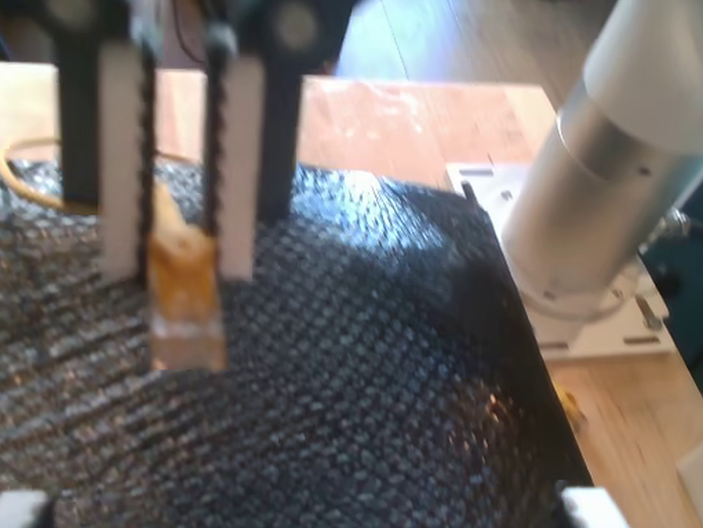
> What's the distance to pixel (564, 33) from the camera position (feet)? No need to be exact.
~7 feet.
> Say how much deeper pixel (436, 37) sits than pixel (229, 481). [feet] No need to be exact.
~5 feet.
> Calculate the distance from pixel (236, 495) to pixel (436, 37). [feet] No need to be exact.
~6 feet.
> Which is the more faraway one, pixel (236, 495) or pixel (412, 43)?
Pixel (412, 43).
